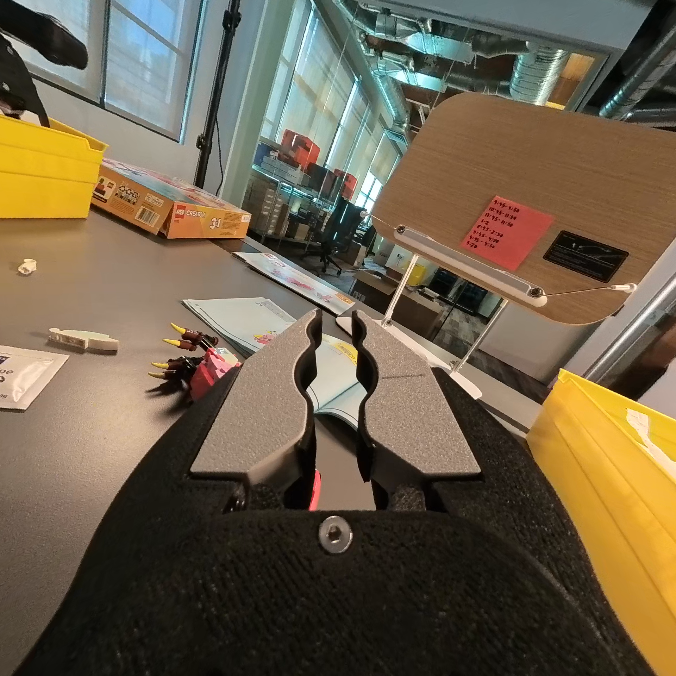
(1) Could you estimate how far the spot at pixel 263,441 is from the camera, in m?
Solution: 0.071 m
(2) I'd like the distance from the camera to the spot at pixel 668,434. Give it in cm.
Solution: 32.5 cm
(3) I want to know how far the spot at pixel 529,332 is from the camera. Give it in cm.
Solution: 353.2 cm
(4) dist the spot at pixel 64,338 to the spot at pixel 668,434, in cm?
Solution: 59.3 cm
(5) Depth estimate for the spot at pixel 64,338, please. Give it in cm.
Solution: 19.7 cm
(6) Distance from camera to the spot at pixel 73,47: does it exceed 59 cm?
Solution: no
